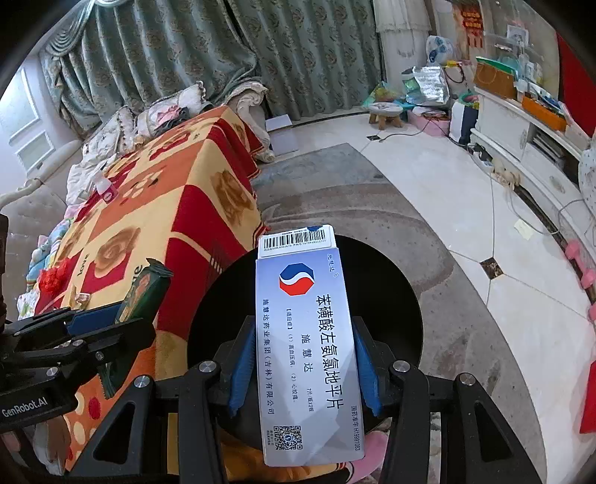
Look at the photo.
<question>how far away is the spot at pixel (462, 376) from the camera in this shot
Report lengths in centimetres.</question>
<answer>6.2 centimetres</answer>
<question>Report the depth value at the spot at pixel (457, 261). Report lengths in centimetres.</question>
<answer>67.2 centimetres</answer>
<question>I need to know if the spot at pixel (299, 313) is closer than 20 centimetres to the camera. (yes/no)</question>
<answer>Yes</answer>
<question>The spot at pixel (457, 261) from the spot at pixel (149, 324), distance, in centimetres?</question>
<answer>85.6 centimetres</answer>
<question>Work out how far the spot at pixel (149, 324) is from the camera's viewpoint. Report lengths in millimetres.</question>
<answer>109 millimetres</answer>
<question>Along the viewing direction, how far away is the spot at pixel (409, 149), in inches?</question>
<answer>45.7 inches</answer>
